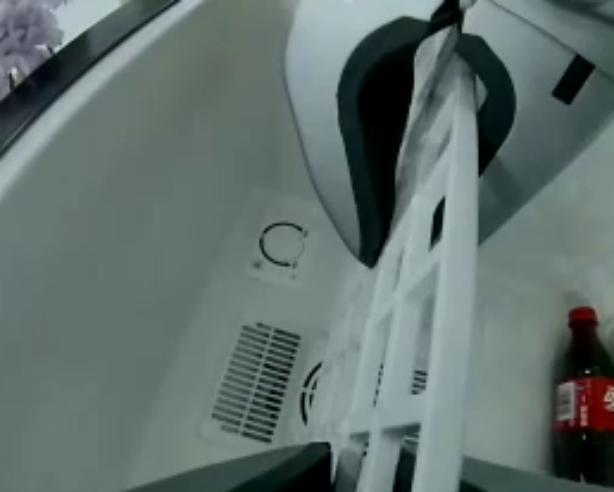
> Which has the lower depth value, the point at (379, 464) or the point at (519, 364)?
the point at (379, 464)
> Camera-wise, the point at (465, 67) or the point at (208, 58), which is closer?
the point at (465, 67)
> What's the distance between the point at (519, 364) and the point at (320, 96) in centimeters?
about 30.9 centimeters
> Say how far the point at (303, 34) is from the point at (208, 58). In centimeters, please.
about 9.4 centimeters
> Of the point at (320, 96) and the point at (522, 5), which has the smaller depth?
the point at (522, 5)
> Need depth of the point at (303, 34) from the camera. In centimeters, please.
about 9.7 centimeters
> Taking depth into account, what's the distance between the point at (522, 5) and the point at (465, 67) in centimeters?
about 4.4 centimeters
